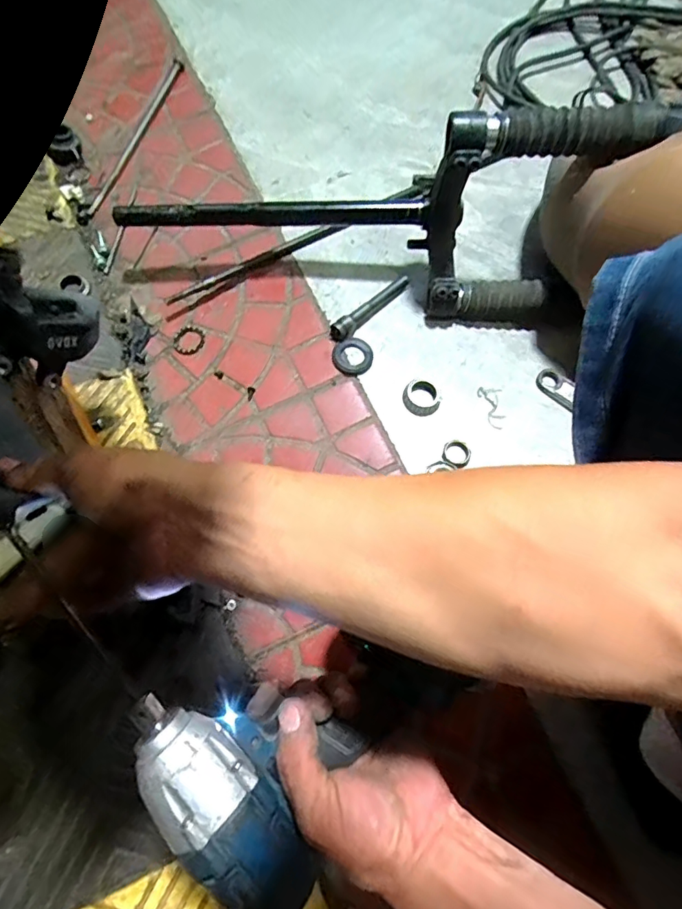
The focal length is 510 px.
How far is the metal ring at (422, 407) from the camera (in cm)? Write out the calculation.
Edges: (401, 399), (440, 399)
Real span ≈ 4.7 cm
Span in pixels = 440 - 401 = 39 px
Distance from the camera = focal length · real span / span in pixels = 510 · 4.7 / 39 = 61.5 cm
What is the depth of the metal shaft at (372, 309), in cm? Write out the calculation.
Edges: (330, 336), (409, 282)
Real span ≈ 12.1 cm
Span in pixels = √((409 - 330)² + (336 - 282)²) = 96 px
Distance from the camera = focal length · real span / span in pixels = 510 · 12.1 / 96 = 64.3 cm
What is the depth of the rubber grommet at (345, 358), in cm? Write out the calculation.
Edges: (331, 357), (373, 357)
Real span ≈ 5.2 cm
Span in pixels = 373 - 331 = 42 px
Distance from the camera = focal length · real span / span in pixels = 510 · 5.2 / 42 = 63.1 cm
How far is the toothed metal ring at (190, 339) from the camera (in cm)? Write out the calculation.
Edges: (172, 341), (205, 341)
Real span ≈ 4.2 cm
Span in pixels = 205 - 172 = 33 px
Distance from the camera = focal length · real span / span in pixels = 510 · 4.2 / 33 = 64.9 cm
